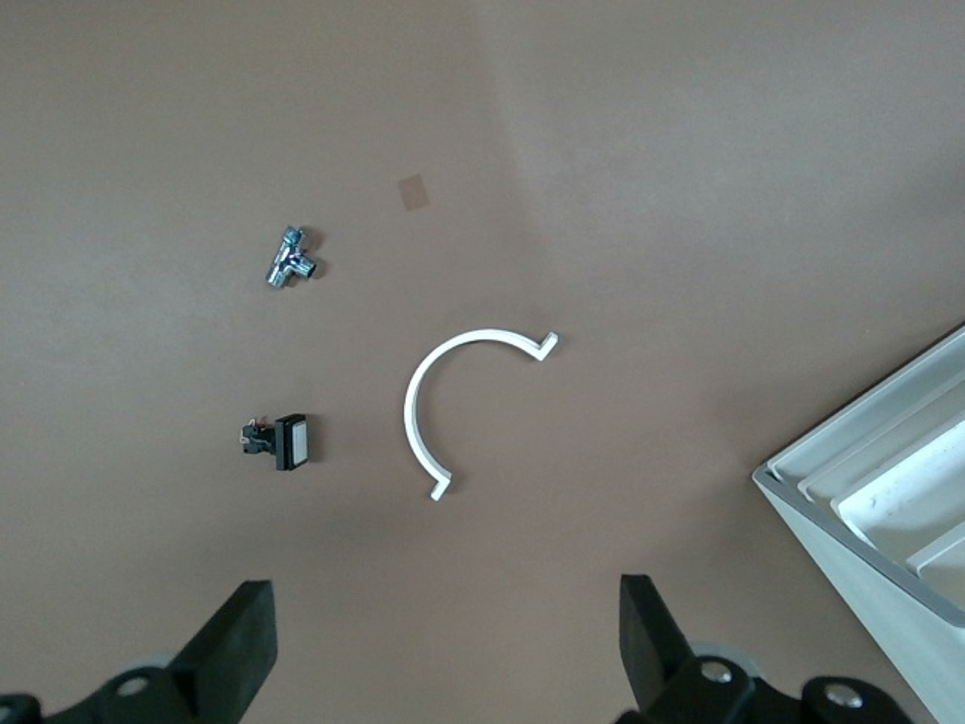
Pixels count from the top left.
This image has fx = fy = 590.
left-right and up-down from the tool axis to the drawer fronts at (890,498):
right: 309 mm, down: 57 mm
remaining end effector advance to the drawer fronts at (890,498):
262 mm
